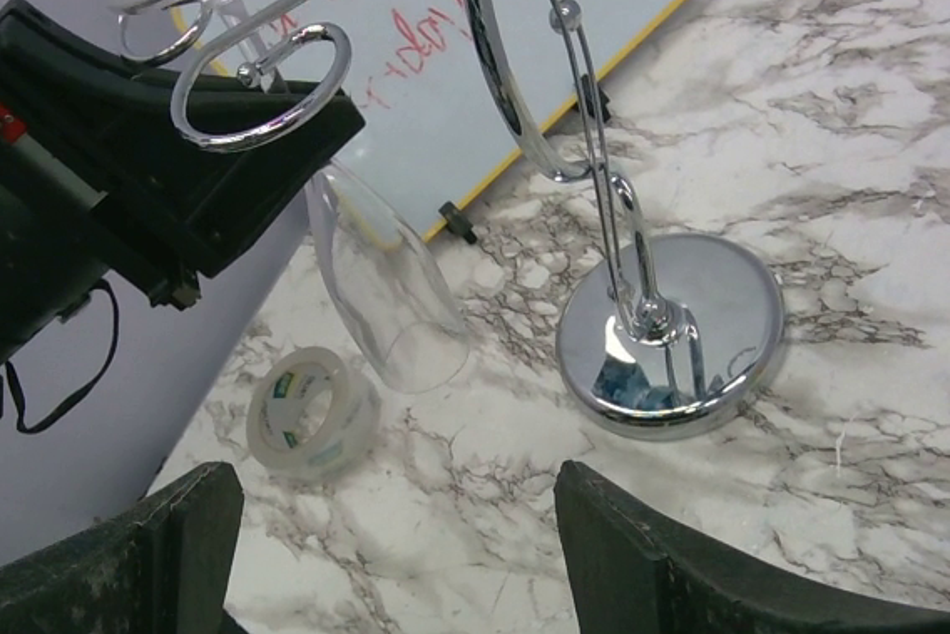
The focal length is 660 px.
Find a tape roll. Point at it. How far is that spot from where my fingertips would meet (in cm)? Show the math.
Where the fingertips would meet: pixel (394, 480), depth ≈ 14.9 cm
Tape roll: pixel (311, 415), depth ≈ 56.7 cm
Ahead = object depth − fingertip depth = 56.7 − 14.9 = 41.8 cm
Right of the fingertips ≈ -8.7 cm
Down from the fingertips ≈ -0.1 cm
Total distance = √(ahead² + right² + down²) = √(41.8² + (-8.7)² + (-0.1)²) = 42.7 cm
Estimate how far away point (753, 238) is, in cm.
43.9
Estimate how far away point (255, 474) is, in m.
0.596
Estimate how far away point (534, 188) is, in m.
0.559
